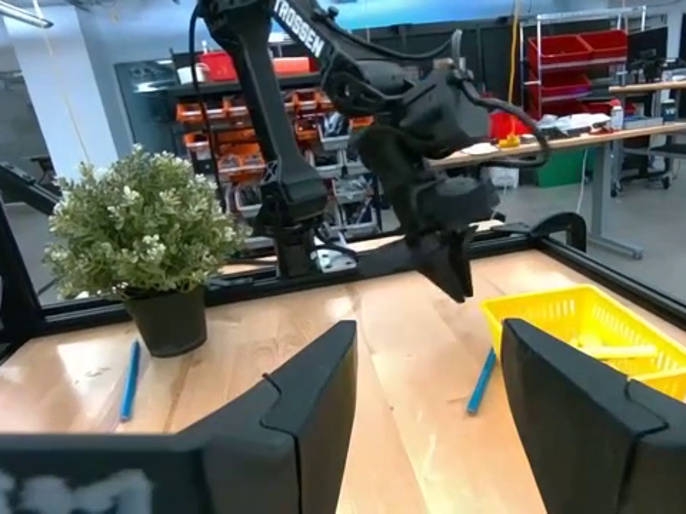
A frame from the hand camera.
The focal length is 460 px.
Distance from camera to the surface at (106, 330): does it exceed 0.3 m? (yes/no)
yes
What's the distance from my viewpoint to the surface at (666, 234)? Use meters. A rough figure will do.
about 2.97 m
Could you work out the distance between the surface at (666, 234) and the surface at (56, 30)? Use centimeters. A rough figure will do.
about 558 cm
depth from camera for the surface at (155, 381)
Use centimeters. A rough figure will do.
about 49 cm
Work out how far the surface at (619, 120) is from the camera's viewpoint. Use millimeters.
about 2519 mm
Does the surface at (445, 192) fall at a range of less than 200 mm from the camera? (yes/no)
no
